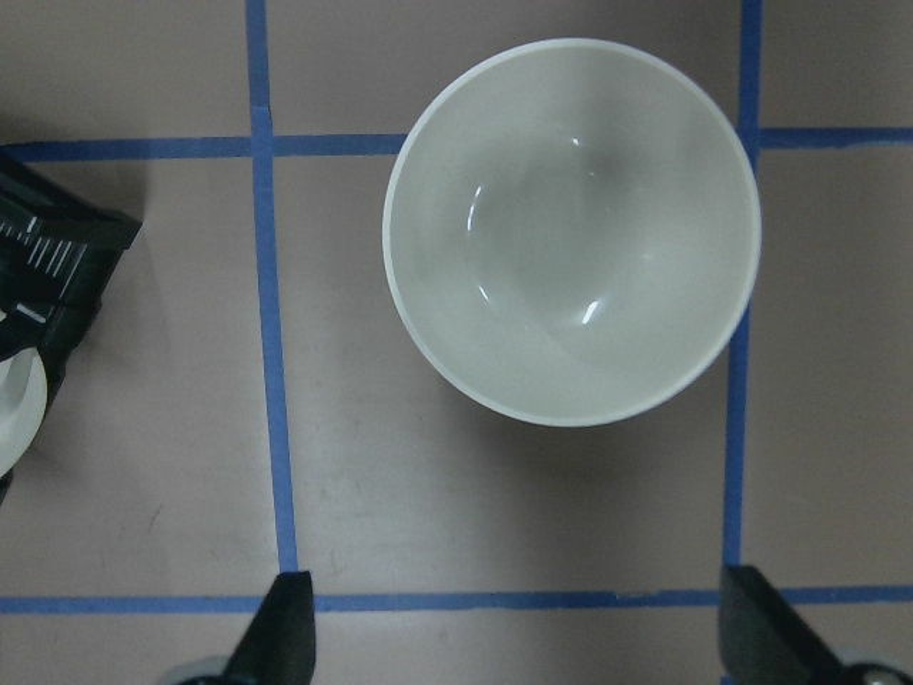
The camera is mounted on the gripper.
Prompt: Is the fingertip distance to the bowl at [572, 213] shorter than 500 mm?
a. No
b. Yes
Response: b.

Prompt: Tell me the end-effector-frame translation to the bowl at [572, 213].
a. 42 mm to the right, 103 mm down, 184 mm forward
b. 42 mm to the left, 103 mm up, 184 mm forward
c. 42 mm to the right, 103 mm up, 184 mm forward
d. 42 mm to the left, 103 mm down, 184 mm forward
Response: c.

